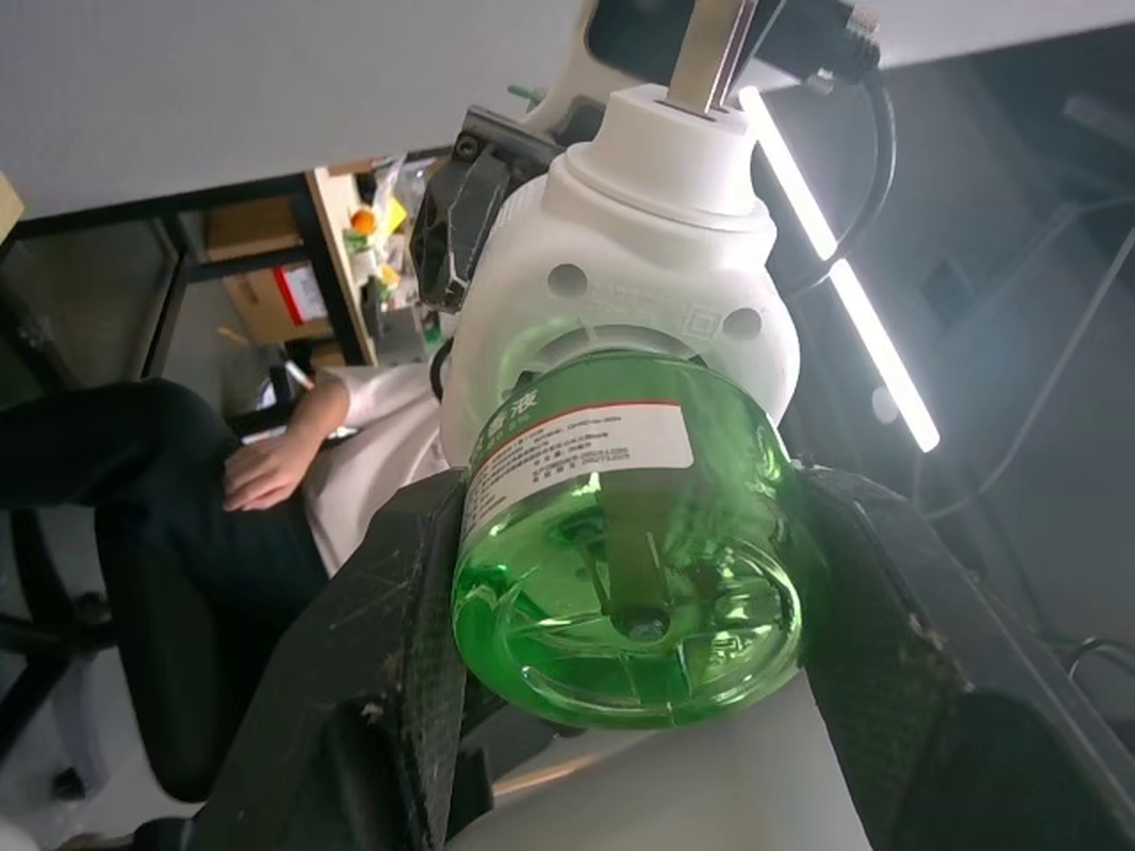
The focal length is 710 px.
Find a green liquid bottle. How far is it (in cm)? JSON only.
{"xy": [641, 584], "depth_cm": 7.5}
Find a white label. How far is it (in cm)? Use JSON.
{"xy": [635, 435], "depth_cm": 8.2}
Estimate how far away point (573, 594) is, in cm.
8.0
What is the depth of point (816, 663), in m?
0.082
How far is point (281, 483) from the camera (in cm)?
89.8
